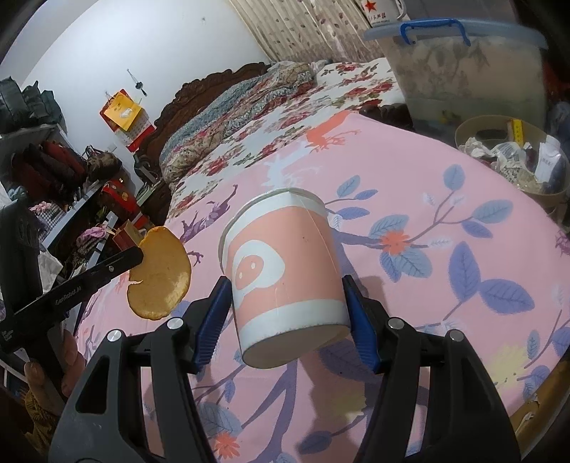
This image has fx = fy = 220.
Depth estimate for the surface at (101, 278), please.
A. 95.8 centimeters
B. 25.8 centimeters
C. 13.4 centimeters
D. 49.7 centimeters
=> C
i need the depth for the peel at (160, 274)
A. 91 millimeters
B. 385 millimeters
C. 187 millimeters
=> C
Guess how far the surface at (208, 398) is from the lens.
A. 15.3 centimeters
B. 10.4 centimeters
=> A
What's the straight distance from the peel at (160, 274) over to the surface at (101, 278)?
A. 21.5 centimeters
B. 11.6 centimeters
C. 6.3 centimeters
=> C
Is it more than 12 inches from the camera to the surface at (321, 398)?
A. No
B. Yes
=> A
